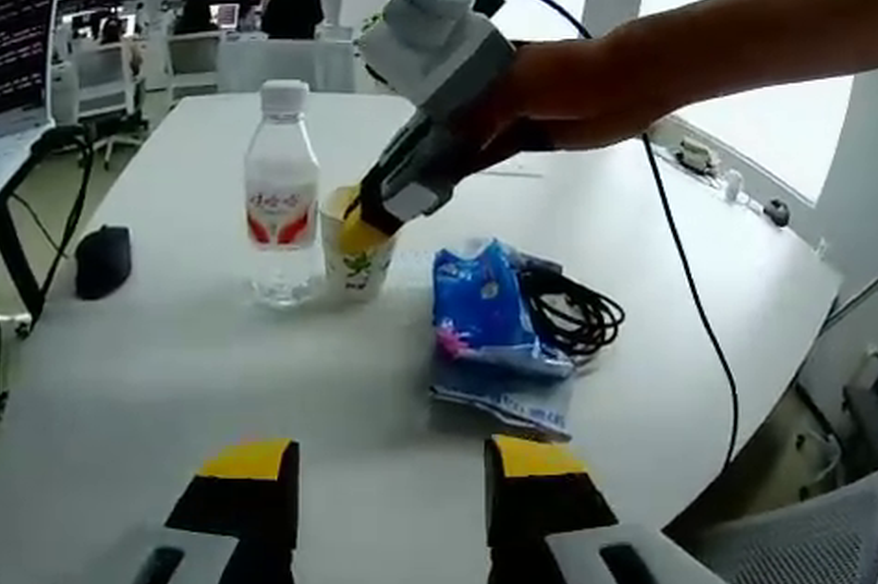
Input: If the gripper were lined up over the bottle at x=280, y=159 but meant to reach the blue packet at x=481, y=316, which way should it shift in the image, right or left?
Output: right
Input: In pixel coordinates with the origin at the top-left and y increasing downward, which has the larger y value: the cup or the bottle at x=280, y=159?
Output: the cup
Input: If the arm must stay on the far side of the blue packet at x=481, y=316 from the mouse, which side of the blue packet at x=481, y=316 should it be on, left or right?
Output: right
Input: If the camera photo were rotated 360 degrees, which side of the mouse would the cup appear on: right or left?
Output: right
Input: Which has less clearance from the photo's top edge, the bottle at x=280, y=159 or the mouse?
Output: the bottle
Input: Would the bottle at x=280, y=159 mostly fit inside a crop of the image's right half?
Output: no
